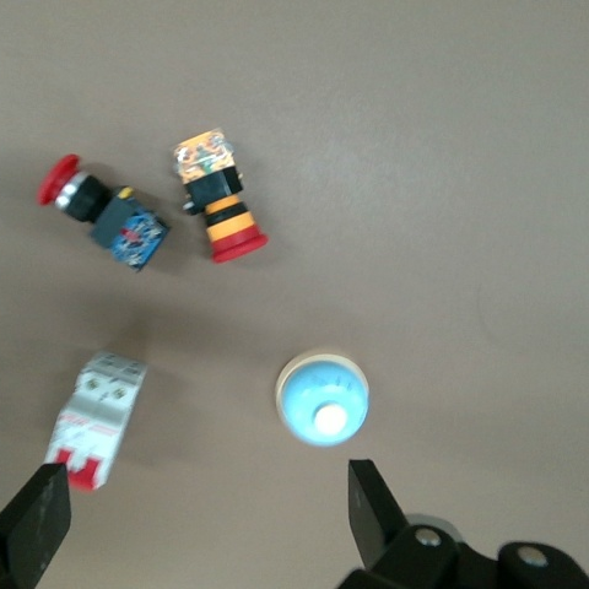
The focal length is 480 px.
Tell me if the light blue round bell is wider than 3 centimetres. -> yes
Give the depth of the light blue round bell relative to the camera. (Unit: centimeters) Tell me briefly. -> The light blue round bell sits 30.9 centimetres from the camera.
